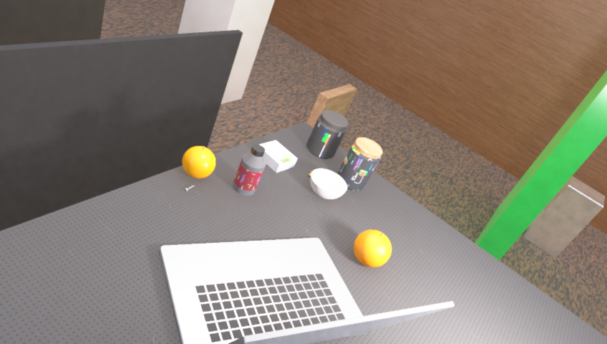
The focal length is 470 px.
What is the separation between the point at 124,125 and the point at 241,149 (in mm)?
385

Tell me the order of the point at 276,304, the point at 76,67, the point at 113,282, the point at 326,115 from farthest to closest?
1. the point at 326,115
2. the point at 76,67
3. the point at 276,304
4. the point at 113,282

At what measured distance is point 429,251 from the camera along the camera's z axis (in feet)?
3.823

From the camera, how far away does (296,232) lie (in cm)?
103.4

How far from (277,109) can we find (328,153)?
1.666 m

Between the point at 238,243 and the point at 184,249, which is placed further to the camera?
the point at 238,243

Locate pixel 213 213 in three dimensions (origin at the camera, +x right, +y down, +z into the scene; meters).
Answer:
(-0.190, 0.087, 0.985)

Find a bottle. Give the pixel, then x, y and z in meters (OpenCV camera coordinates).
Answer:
(250, 170), at (-0.118, -0.002, 1.031)

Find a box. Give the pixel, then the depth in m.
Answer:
[278, 156], 1.198 m

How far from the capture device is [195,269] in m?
0.833

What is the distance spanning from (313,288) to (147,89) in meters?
0.784

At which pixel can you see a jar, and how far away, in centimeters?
[327, 134], 128.1 centimeters

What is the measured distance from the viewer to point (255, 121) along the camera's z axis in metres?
2.706

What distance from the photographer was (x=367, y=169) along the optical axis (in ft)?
3.979

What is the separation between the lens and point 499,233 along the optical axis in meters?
2.102

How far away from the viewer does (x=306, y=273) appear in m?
0.928

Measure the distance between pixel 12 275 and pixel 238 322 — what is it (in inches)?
13.89

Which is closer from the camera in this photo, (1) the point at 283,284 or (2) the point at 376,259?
(1) the point at 283,284

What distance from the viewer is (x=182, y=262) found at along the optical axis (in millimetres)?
835

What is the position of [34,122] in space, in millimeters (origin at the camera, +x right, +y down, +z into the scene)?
(-635, -116, 1102)
